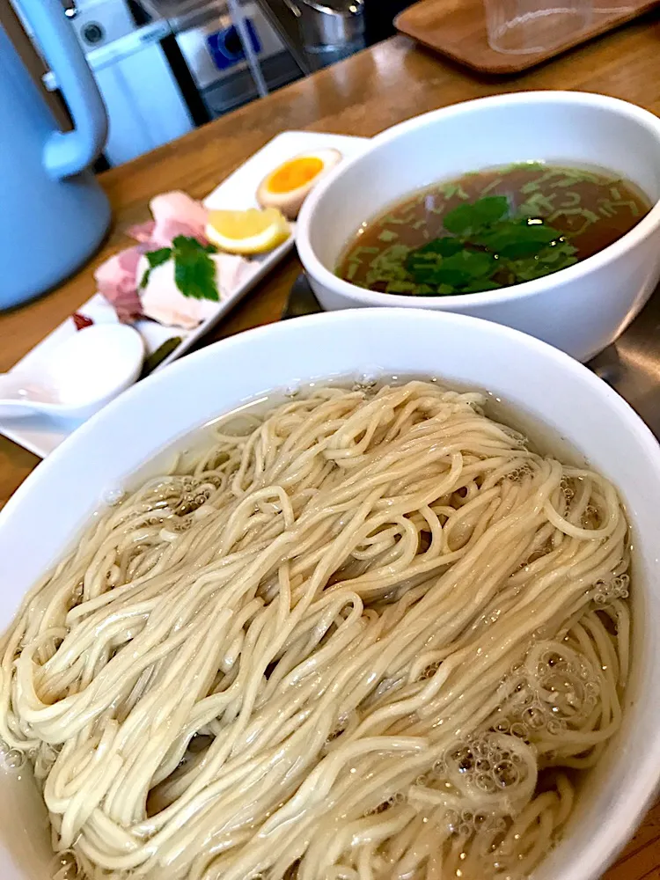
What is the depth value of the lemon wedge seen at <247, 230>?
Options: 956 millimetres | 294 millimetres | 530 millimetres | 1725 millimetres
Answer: 530 millimetres
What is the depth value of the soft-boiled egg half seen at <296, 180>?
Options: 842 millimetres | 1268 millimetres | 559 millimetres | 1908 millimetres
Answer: 559 millimetres
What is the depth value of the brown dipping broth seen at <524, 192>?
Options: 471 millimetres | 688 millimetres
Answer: 471 millimetres
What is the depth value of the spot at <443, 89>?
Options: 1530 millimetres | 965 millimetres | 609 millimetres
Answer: 609 millimetres
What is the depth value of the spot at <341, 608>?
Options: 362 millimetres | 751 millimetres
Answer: 362 millimetres
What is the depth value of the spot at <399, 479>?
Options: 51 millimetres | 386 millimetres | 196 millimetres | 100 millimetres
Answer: 386 millimetres
